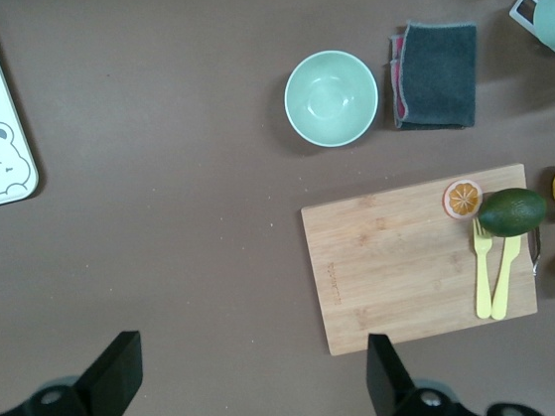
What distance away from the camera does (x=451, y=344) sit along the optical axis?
1.983ft

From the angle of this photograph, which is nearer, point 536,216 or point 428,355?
point 536,216

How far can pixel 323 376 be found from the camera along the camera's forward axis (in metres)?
0.62

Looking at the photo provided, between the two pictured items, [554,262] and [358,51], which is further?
[554,262]

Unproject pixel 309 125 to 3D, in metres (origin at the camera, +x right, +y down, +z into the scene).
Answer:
(0.044, -0.113, 0.525)

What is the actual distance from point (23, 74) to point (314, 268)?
492mm

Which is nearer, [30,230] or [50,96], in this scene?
[50,96]

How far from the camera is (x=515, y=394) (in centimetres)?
62.2

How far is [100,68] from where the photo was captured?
0.53 metres

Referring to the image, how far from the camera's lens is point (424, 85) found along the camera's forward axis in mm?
512

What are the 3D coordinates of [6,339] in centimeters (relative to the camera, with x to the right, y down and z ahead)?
(-42.1, 20.4, 60.1)

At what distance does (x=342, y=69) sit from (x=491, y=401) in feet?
1.91

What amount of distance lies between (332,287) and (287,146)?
21.9 cm

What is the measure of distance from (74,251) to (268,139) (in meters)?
0.33

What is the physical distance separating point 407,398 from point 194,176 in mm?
486

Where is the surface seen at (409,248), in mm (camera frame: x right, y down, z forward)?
(195, 60, 563)

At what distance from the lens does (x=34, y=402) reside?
104 mm

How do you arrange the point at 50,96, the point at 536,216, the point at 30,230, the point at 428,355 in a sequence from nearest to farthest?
the point at 536,216
the point at 50,96
the point at 30,230
the point at 428,355

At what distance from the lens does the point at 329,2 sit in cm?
51.4

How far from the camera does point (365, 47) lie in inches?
20.65

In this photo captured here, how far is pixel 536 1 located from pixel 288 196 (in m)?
0.43

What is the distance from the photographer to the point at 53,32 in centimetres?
52.0

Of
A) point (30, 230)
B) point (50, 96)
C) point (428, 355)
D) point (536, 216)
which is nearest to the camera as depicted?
point (536, 216)
